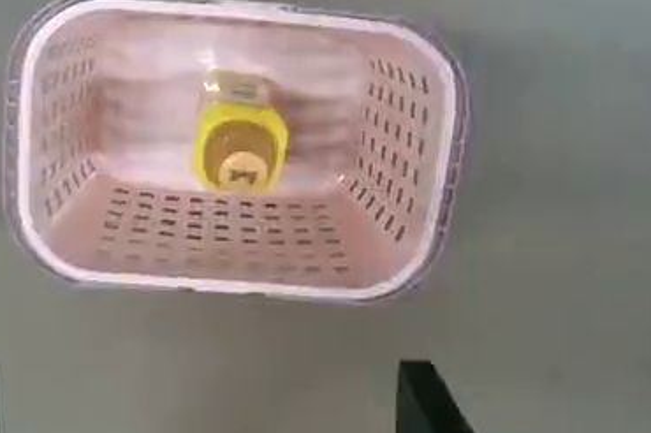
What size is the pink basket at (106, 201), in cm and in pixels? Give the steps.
Real size: about 29.8 cm
Opposite edges: (7, 132), (458, 162)
Size in the image = sqrt((458 - 7)^2 + (162 - 132)^2) = 452 px
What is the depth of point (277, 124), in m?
0.450
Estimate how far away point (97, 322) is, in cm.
66.4
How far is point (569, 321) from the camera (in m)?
0.687
